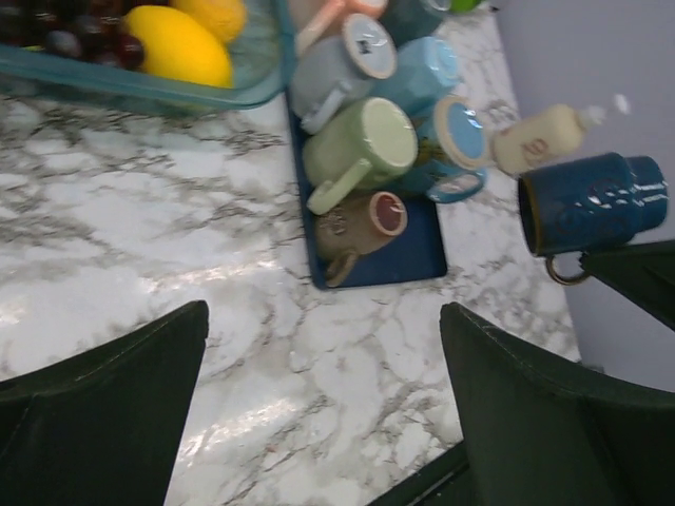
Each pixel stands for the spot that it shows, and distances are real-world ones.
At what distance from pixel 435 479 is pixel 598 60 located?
0.743 metres

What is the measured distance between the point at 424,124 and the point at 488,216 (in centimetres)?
27.7

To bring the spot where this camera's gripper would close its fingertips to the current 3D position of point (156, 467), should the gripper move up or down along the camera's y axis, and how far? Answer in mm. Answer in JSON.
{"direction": "down", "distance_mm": 36}

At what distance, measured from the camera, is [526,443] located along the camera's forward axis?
0.266ft

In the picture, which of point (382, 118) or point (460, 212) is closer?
point (382, 118)

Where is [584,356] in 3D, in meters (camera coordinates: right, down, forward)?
(0.479, 0.193, 0.801)

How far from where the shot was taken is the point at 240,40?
1.382 ft

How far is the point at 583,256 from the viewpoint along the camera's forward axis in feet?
0.960

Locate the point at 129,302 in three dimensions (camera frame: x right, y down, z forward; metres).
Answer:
(-0.161, 0.033, 0.313)

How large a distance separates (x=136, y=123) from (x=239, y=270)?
0.490 feet

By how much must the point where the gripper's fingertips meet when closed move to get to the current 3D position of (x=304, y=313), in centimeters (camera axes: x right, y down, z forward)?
(-2.9, 3.6, 25.7)

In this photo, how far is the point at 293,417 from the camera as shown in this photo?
37.8cm

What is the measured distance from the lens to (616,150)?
2.357 feet

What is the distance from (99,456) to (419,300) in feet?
1.494

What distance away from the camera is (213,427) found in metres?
0.333

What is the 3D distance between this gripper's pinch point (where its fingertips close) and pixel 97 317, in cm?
22.7

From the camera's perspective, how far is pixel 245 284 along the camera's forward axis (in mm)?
374

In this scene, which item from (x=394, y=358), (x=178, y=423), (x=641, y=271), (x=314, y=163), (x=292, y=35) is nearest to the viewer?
(x=178, y=423)

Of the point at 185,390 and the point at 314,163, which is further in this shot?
the point at 314,163

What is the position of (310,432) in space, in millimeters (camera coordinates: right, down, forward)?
(-28, 164, 386)

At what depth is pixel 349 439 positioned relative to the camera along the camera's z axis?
0.412 meters

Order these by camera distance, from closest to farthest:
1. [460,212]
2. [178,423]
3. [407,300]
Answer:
1. [178,423]
2. [407,300]
3. [460,212]

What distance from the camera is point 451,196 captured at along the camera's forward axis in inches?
20.72

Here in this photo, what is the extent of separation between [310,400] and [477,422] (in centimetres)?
30.4

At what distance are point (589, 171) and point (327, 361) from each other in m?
0.278

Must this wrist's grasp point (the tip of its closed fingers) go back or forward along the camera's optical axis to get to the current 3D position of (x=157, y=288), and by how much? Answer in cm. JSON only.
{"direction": "forward", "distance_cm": 17.8}
